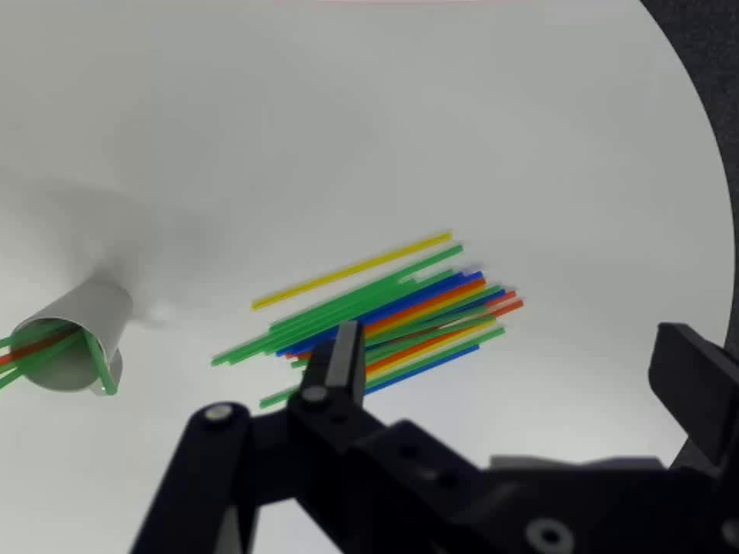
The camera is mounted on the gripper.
Seen from the camera, point (362, 250) lies at a depth of 60.6 centimetres.
For point (457, 479) versus the white table near (571, 153), closer to the camera is point (457, 479).
Along the camera's viewing axis, the white mug near (106, 308) is 56.0 centimetres out.
Of point (170, 386) and point (604, 25), the one nearer the lens is point (604, 25).
Of point (262, 438) and point (422, 381), the shallower in depth is point (262, 438).
From the viewpoint of this photo, point (292, 113) is 54.0 centimetres away.
